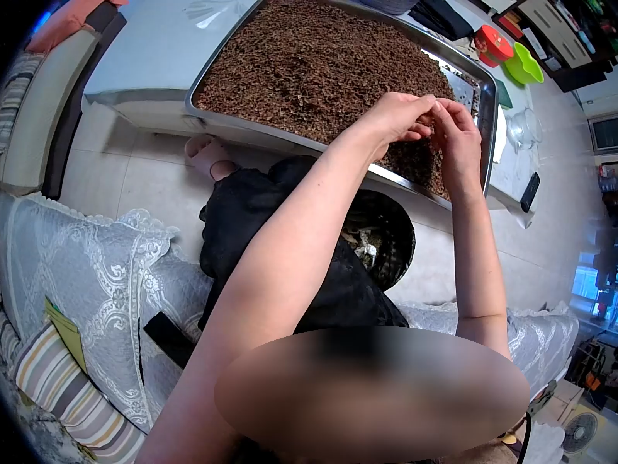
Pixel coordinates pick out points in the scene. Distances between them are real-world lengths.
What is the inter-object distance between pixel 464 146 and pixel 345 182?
0.183 m

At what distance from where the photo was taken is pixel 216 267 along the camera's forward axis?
272mm

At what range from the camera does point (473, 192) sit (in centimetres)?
26.0

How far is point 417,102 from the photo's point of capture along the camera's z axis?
24.7 cm

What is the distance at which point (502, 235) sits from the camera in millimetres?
934

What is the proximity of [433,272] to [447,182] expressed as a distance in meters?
0.707

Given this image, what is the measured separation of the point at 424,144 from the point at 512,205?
0.375m

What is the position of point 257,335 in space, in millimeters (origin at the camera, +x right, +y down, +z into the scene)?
(-51, 96, 206)

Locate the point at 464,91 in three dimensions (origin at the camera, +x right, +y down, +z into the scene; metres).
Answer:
(0.351, -0.333, 0.391)

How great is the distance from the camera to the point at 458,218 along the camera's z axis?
0.983ft

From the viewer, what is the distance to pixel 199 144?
0.638 metres

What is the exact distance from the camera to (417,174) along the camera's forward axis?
0.376 metres

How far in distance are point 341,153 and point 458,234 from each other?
0.224 metres

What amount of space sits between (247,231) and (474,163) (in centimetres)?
30.2

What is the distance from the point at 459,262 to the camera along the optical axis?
31.5 centimetres

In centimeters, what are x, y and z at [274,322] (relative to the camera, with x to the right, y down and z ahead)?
(-3.4, 8.5, 21.4)

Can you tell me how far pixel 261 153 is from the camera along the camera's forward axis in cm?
71.2
